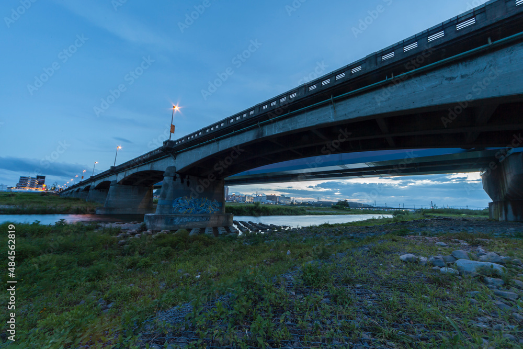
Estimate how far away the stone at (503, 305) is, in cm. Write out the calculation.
Endpoints: (494, 301), (510, 310)
Physical size ≈ 27.7 cm
Size in pixels = sqrt((510 - 494)^2 + (310 - 301)^2) = 18 px
Focal length ≈ 200 px
Depth = focal length * physical size / size in pixels = 200 * 27.7 / 18 = 307.8 cm
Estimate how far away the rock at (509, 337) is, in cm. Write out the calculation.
Endpoints: (502, 334), (516, 340)
Physical size ≈ 18.2 cm
Size in pixels = sqrt((516 - 502)^2 + (340 - 334)^2) = 15 px
Depth = focal length * physical size / size in pixels = 200 * 18.2 / 15 = 242.7 cm
